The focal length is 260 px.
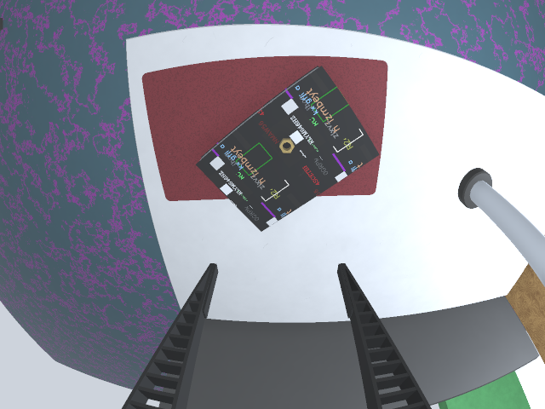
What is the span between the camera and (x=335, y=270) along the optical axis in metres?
0.559

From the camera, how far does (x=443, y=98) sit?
359mm

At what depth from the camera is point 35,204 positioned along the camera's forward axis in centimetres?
137.0

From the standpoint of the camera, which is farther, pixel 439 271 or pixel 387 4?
pixel 387 4

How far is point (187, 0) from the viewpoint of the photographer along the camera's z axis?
0.832 metres

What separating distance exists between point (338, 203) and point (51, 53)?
1618mm

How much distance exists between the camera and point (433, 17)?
81.9 cm

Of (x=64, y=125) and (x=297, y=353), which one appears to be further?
(x=64, y=125)

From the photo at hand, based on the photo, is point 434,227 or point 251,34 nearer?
point 251,34

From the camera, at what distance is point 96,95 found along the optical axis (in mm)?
1029

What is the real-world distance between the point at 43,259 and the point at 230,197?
2.418 metres

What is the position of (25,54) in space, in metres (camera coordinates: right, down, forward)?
(-1.461, -0.886, 0.844)

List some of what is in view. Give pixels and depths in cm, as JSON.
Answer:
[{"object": "book", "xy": [300, 170], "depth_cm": 39.9}, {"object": "nut", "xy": [286, 149], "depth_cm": 37.7}]

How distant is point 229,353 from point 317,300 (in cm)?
27.3

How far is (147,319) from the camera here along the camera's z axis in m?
1.969

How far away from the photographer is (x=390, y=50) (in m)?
0.328

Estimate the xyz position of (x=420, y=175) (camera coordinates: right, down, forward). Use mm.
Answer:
(281, -56, 436)

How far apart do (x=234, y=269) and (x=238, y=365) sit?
26.7 centimetres
